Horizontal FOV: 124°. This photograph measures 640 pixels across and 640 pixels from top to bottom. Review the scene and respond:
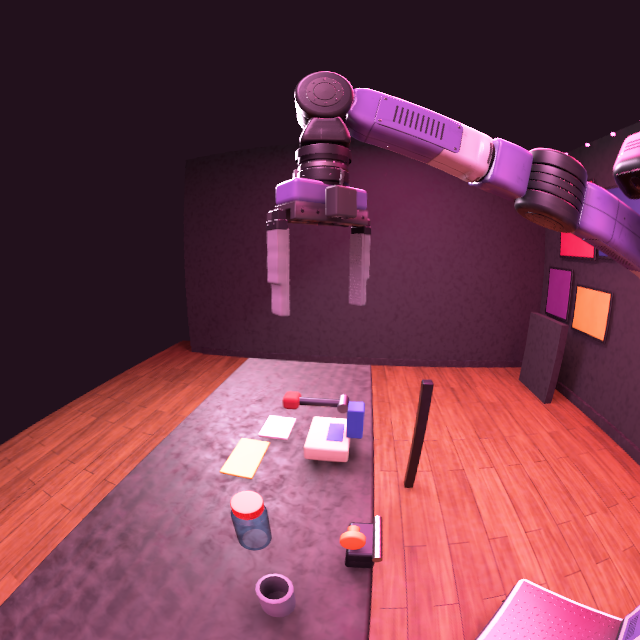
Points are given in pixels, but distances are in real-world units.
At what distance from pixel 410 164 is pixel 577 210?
133.40 inches

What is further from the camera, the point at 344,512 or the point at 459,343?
the point at 459,343

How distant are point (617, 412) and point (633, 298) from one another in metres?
1.026

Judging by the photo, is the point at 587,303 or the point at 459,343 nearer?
the point at 587,303

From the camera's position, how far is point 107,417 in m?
2.172

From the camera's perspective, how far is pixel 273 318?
376.9 centimetres

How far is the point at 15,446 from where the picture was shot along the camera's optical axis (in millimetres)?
1395

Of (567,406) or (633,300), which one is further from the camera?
(567,406)

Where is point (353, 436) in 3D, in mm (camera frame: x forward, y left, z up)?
(834, -100, -348)

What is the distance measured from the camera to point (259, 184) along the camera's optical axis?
340.7 centimetres

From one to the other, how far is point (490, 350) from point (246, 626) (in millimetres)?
3932

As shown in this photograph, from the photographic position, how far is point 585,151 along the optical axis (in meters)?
1.857

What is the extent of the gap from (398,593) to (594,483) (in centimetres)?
161.6

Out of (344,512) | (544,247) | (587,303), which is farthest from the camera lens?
(544,247)

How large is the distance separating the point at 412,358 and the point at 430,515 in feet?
7.929

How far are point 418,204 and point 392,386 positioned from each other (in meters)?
2.125

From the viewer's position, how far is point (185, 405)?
257.3cm

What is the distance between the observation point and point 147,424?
2177 mm

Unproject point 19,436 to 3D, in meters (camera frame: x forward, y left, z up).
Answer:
(1.531, 2.734, -1.060)

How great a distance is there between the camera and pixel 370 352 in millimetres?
3681

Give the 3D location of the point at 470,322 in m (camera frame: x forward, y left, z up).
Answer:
(3.403, -1.899, -0.032)

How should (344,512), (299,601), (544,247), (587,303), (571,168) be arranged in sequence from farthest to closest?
(544,247) → (587,303) → (344,512) → (299,601) → (571,168)

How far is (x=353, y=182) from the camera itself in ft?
10.653
